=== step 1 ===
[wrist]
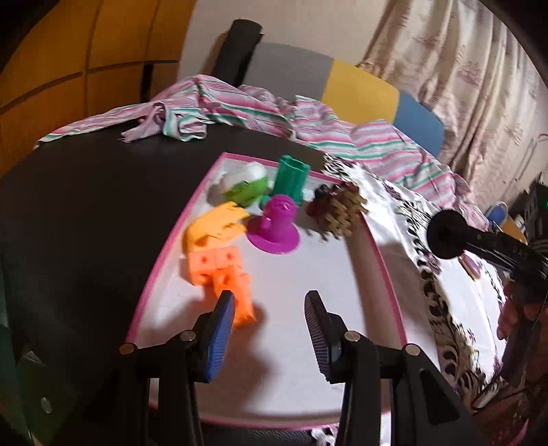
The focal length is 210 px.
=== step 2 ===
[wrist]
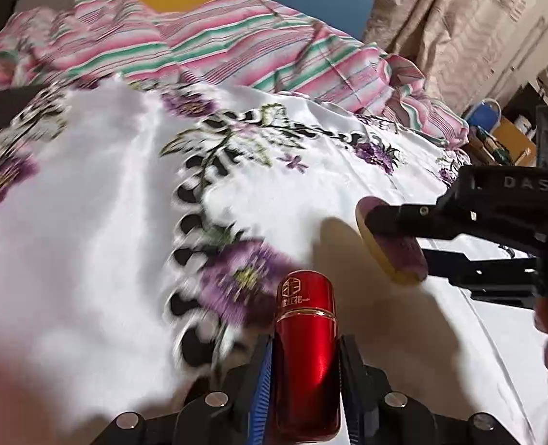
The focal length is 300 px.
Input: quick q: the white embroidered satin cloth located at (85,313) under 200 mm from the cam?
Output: yes
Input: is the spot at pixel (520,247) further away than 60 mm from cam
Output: yes
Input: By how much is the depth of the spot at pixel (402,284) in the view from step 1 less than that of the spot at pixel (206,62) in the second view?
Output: 293 mm
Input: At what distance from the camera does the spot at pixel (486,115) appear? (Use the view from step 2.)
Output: 1586 mm
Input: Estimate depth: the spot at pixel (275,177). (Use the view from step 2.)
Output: 237 mm
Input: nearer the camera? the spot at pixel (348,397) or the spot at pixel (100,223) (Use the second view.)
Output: the spot at pixel (348,397)
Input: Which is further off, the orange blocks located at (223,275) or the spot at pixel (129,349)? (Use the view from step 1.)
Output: the orange blocks located at (223,275)
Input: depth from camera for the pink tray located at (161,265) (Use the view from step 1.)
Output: 135 mm
